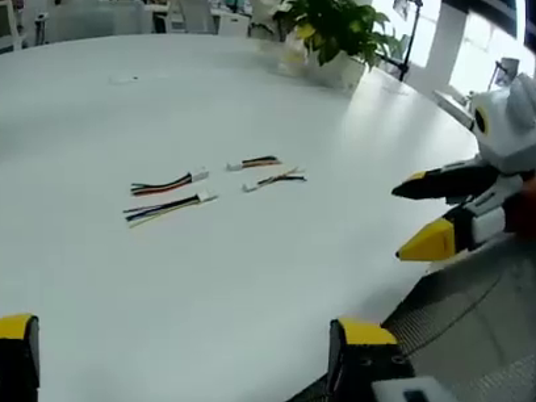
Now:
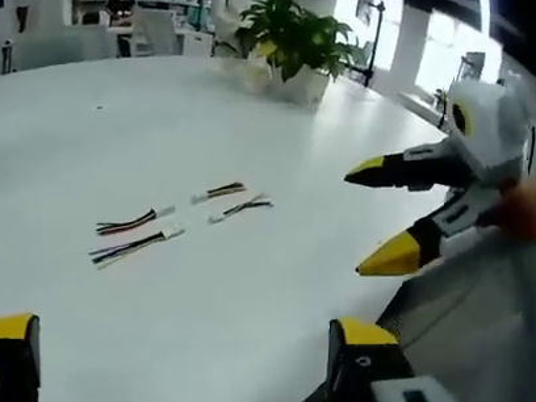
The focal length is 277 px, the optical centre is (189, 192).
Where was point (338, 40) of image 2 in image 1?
[375, 29]
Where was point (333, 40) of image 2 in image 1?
[370, 29]
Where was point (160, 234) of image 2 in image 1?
[195, 197]
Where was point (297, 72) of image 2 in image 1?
[334, 57]
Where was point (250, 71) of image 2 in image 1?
[286, 54]
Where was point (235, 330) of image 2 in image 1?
[263, 298]
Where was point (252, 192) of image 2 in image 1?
[287, 166]
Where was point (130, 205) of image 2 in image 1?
[162, 171]
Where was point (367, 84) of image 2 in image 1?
[402, 79]
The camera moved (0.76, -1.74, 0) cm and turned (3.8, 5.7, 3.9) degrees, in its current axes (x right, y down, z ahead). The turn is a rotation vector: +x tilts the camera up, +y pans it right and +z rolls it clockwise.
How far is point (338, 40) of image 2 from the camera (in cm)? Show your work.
In image 1: (375, 29)
Lens distortion: too large to triangulate
Estimated depth ≈ 62.7 cm
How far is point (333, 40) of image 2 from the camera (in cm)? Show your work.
In image 1: (370, 29)
Lens distortion: too large to triangulate
Estimated depth ≈ 60.5 cm
